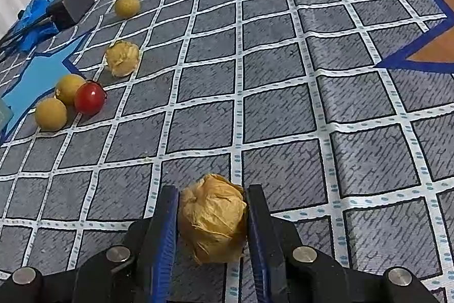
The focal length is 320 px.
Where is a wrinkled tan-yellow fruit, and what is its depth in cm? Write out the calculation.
Position in the image: (123, 56)
Endpoints: (118, 41), (129, 74)
Span in pixels = √((129 - 118)² + (74 - 41)²) = 35 px
True span ≈ 2.7 cm
Depth = focal length · true span / span in pixels = 320 · 2.7 / 35 = 24.7 cm
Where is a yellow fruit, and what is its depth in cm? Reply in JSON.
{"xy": [52, 113], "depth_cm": 21.5}
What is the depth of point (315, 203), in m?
0.122
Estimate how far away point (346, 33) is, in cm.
18.7
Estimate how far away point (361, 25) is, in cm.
18.7
